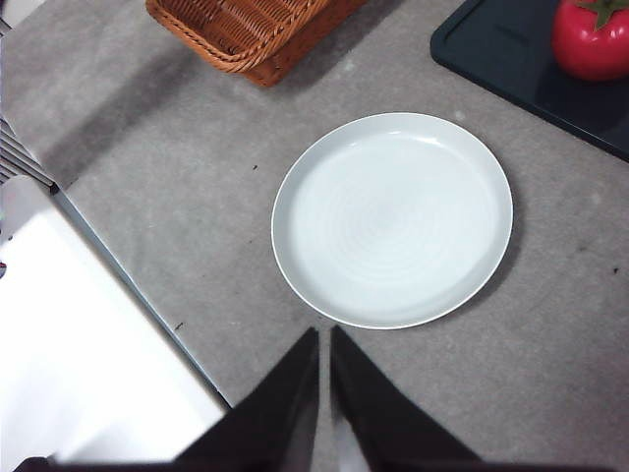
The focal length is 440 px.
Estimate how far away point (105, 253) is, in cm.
42.6
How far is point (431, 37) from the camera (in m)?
0.41
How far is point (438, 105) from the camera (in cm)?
39.1
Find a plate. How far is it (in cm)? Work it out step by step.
Location: (393, 215)
Opposite edges: (271, 220), (512, 220)
Apparent size = 512 - 271 = 241 px
Actual size ~ 18.5 cm
Distance from the camera = focal length * actual size / apparent size = 440 * 18.5 / 241 = 33.8 cm
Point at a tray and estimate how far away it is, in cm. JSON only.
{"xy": [510, 48], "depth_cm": 39.1}
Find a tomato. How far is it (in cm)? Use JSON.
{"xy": [592, 38], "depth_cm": 31.7}
